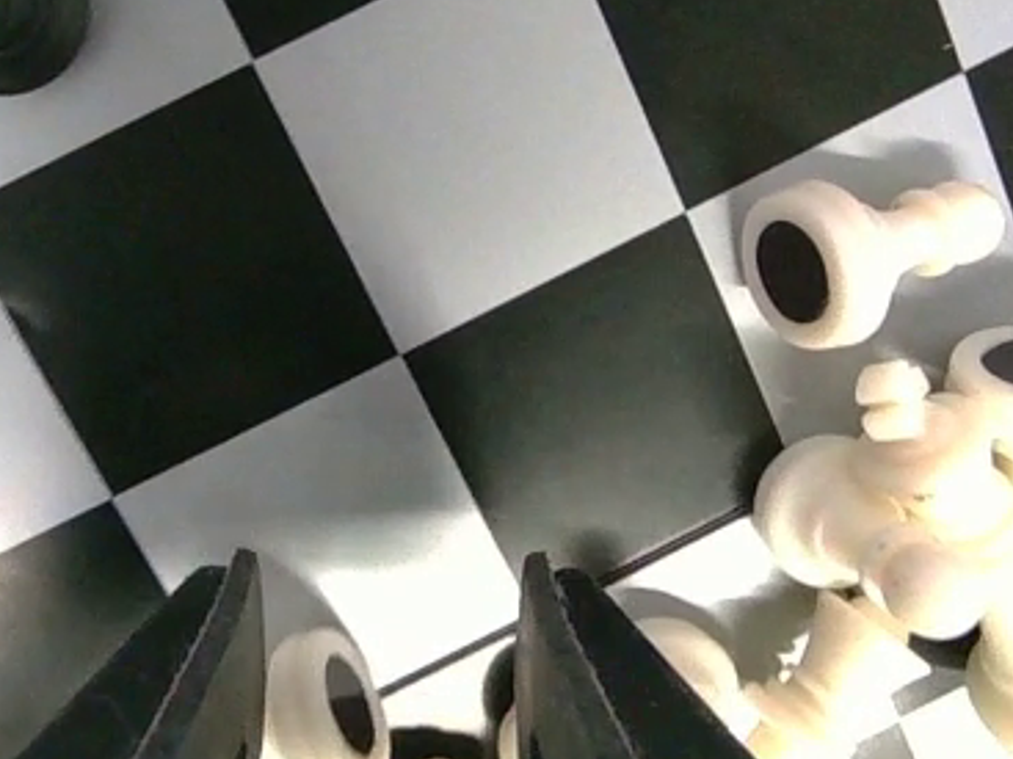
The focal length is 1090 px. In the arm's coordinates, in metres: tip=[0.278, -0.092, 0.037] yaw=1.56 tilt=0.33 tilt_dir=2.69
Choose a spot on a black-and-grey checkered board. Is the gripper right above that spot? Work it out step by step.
Black-and-grey checkered board: at (343, 277)
Spot straight below the gripper: (375, 556)
Error right in the image ≈ -0.003 m
Error up in the image ≈ 0.029 m
Image right, in the arm's axes = (cos(yaw), sin(yaw)) = (cos(1.56), sin(1.56)) = (0.011, 1.000)
Image up, in the arm's axes = (-sin(yaw), cos(yaw)) = (-1.000, 0.011)
Move = error right · image right + error up · image up = -0.003 · (0.011, 1.000) + 0.029 · (-1.000, 0.011) = (-0.029, -0.003) m
New position = tip + move = (0.278, -0.092) + (-0.029, -0.003) = (0.249, -0.095) m
Length of the move = √((-0.029)² + (-0.003)²) = 0.029 m
Lined up (within 0.02 m)? 0.029 ≥ 0.02, so no
